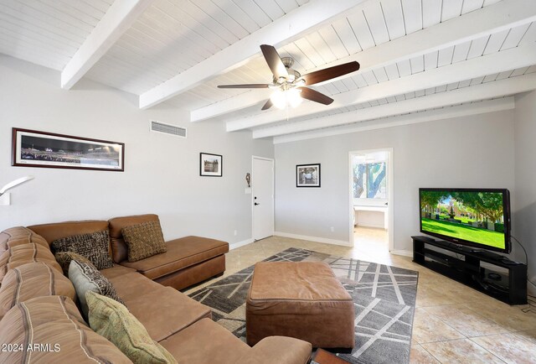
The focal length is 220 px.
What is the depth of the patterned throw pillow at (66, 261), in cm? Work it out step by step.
Edges: (63, 272), (92, 263)
Actual size ≈ 23.1 cm
Size in pixels = √((92 − 63)² + (272 − 263)²) = 30 px
Distance = focal length × actual size ÷ size in pixels = 220 × 23.1 ÷ 30 = 169.4 cm
